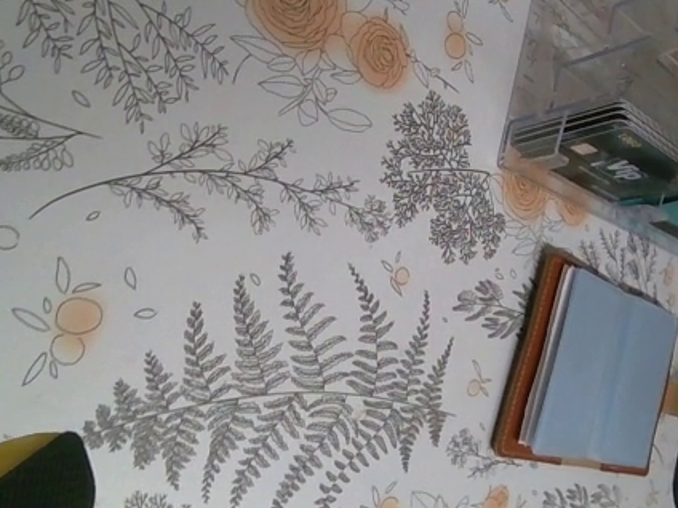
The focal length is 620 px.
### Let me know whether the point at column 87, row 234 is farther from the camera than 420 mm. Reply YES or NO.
NO

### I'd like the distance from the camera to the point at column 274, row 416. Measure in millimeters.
230

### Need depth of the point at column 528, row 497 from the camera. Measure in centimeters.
33

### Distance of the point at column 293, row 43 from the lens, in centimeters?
22

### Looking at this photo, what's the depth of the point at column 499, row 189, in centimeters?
29

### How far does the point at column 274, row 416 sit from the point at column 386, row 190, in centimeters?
10

